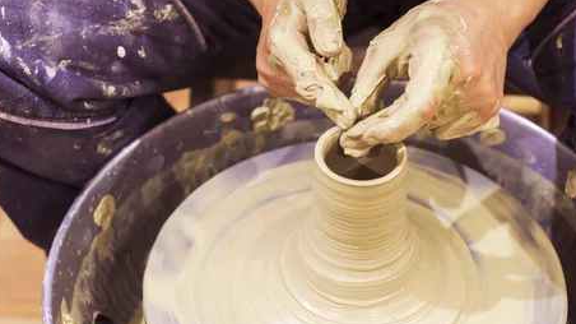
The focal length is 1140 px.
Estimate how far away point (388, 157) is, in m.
0.817
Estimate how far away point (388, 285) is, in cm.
83.4
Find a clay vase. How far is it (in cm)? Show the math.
Location: (356, 228)
Opposite edges: (340, 132), (354, 305)
Size in the image = √((354 − 340)² + (305 − 132)²) = 174 px
Physical size ≈ 12.5 cm
Depth = focal length × physical size / size in the image = 1140 × 12.5 / 174 = 81.9 cm
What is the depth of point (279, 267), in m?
0.869
